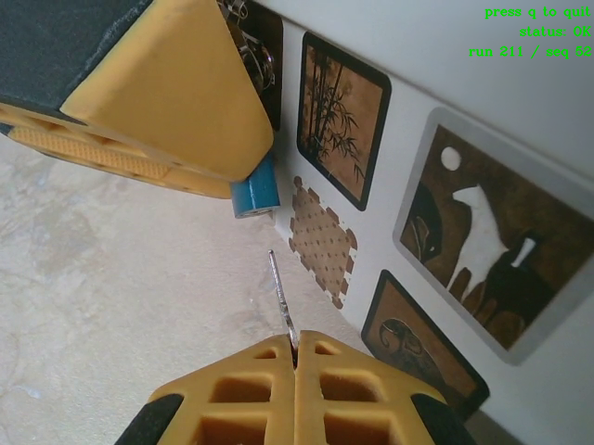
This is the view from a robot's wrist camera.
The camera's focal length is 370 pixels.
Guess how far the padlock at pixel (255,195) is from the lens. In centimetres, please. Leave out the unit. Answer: 9.6
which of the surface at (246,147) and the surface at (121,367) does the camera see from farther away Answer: surface at (121,367)
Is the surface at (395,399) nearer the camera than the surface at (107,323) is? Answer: Yep.
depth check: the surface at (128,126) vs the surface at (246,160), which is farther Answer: surface at (246,160)
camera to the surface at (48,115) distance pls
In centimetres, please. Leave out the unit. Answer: 6.1
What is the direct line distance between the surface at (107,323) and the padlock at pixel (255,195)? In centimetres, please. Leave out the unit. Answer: 14.9
